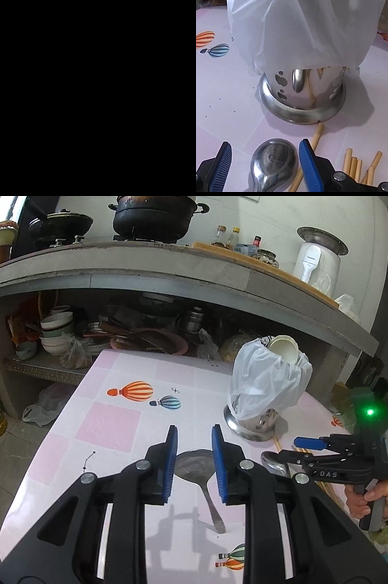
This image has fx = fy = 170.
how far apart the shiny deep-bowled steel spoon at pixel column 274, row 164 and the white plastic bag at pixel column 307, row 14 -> 0.129 m.
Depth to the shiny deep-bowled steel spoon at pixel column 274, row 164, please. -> 0.149 m.
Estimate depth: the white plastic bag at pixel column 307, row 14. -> 0.093 m.
